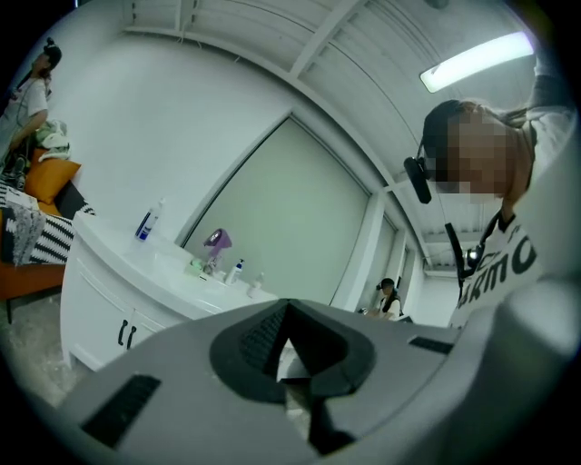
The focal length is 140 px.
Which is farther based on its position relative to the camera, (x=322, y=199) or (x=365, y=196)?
(x=365, y=196)

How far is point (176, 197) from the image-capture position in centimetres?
71.0

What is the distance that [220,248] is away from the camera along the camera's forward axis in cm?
66.3

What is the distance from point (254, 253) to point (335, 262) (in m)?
0.898

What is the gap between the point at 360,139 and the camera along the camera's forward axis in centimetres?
134.8

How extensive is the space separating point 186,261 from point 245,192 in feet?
2.269

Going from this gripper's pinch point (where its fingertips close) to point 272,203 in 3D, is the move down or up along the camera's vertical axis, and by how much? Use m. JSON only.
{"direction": "up", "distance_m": 0.298}

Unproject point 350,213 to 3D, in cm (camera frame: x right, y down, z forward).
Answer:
(78.0, -22.4, 163.8)

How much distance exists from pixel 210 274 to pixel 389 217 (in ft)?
8.720

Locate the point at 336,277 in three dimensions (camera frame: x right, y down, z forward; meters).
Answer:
(0.534, 0.520, 1.463)

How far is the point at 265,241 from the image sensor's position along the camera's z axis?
113.8 cm

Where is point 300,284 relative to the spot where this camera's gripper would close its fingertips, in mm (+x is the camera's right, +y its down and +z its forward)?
(96, 454, 1144)

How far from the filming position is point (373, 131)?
1320mm

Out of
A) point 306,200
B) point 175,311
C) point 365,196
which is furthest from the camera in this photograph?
point 365,196

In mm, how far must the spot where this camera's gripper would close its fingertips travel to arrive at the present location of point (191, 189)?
962

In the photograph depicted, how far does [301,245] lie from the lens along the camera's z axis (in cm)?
129.0

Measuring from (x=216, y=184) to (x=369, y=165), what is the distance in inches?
73.85

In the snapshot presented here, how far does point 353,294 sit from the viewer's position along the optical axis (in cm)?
136.3

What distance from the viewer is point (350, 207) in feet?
5.414

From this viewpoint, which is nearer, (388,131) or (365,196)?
(388,131)

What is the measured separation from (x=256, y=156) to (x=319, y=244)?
104.8cm

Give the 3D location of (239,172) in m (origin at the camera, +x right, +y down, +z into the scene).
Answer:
(-0.423, -0.506, 1.074)

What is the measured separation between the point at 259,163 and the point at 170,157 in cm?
72.1

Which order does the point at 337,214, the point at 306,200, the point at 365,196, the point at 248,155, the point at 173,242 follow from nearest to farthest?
the point at 173,242 < the point at 248,155 < the point at 306,200 < the point at 337,214 < the point at 365,196

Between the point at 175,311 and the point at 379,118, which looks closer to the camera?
the point at 175,311

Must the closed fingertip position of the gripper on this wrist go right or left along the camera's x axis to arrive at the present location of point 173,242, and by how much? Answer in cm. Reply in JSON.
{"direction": "left", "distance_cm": 70.6}

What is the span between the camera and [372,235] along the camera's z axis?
1.584 m
